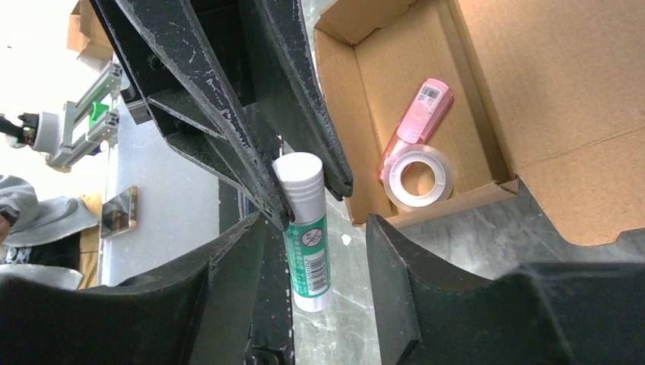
Query: in the frame, does the tape roll sit left or right of the brown corrugated paper box seen at (538, 60)?
Result: left
Query: If the tape roll were picked up and set down at the white tube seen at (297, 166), which way would it have moved across the image: left or right?
Result: left
Query: Down or up in the picture: which way must the brown corrugated paper box seen at (538, 60) go to end up at the white tube?
Result: down
Query: Is it true that advancing the gripper 3.5 cm would make its fingertips undershoot the tape roll?
Result: yes
Query: For reaching the brown corrugated paper box seen at (538, 60), does the tape roll go up or down in the picture?
Result: up
Query: Moving the white tube so it sits at the tape roll: farther from the camera, or closer to the camera?
Result: farther
